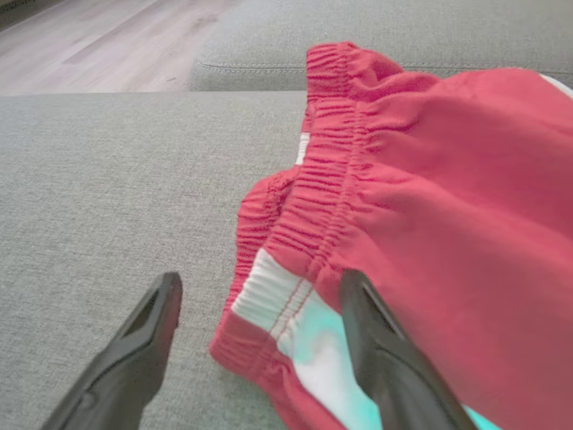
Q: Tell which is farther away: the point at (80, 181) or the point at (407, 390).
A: point at (80, 181)
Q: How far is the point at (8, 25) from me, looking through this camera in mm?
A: 2151
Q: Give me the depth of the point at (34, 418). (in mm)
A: 121
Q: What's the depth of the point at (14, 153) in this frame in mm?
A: 262
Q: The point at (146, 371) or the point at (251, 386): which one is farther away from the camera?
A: point at (251, 386)
